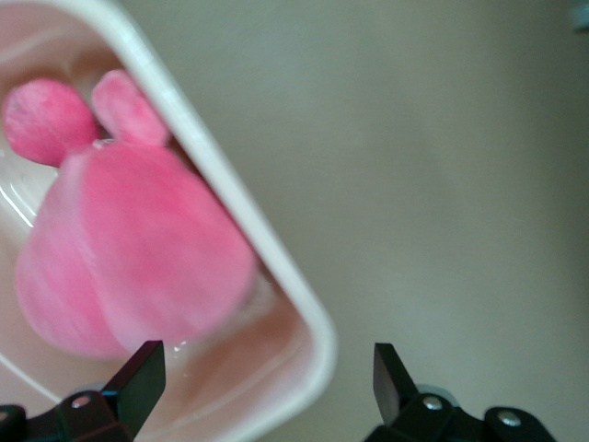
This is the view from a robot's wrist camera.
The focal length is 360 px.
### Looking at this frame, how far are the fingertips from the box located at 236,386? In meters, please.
0.200 m.

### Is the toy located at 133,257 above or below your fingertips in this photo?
Above.

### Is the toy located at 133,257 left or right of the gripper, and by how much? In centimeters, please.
Left 9.5 cm.

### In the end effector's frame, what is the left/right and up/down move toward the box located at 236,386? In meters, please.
Left 0.045 m, down 0.113 m.

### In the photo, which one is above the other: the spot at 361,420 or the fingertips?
The fingertips.

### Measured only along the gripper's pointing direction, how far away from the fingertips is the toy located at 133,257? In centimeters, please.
7.2 cm.

